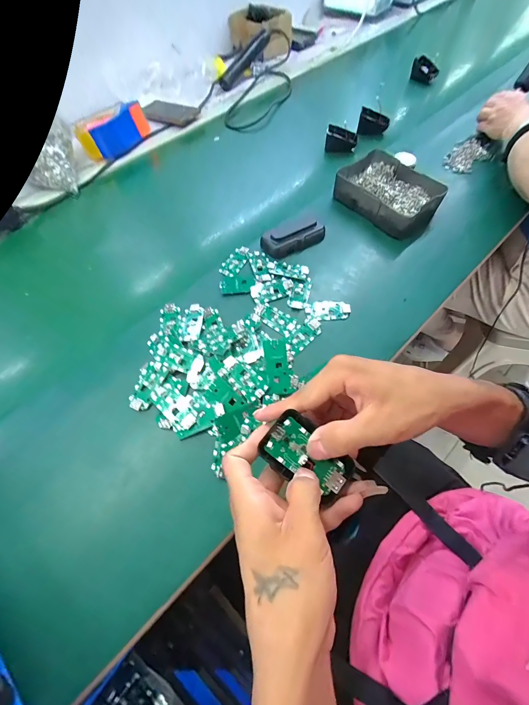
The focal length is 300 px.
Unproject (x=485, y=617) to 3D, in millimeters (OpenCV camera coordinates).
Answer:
(199, 239, 271)

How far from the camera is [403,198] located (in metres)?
0.524

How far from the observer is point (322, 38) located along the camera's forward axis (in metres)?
1.070

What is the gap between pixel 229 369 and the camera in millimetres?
384

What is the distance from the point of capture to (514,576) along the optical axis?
0.912 ft

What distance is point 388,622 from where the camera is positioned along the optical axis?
14.64 inches

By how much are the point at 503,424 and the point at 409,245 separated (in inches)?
14.18

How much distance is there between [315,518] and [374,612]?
0.320 metres

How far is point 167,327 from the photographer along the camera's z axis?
1.406 ft

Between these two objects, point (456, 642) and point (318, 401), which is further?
point (456, 642)

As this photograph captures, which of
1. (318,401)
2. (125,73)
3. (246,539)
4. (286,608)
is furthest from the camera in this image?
(125,73)

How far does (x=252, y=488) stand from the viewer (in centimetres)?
20.1

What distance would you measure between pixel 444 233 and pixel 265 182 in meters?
0.561

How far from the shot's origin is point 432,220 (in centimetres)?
50.7

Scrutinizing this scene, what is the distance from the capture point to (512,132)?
0.542m

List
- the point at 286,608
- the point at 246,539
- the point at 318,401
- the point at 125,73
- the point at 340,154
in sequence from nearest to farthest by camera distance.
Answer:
the point at 286,608
the point at 246,539
the point at 318,401
the point at 340,154
the point at 125,73

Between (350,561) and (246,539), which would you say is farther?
(350,561)

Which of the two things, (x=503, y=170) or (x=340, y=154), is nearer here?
(x=503, y=170)

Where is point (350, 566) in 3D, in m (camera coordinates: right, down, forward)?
(0.131, 0.328, 0.461)

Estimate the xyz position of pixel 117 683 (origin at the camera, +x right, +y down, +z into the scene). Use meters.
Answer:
(-0.174, 0.391, 0.355)

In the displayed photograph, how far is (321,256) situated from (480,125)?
48.6cm

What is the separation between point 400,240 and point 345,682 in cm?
62.1

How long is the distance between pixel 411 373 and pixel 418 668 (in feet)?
1.124
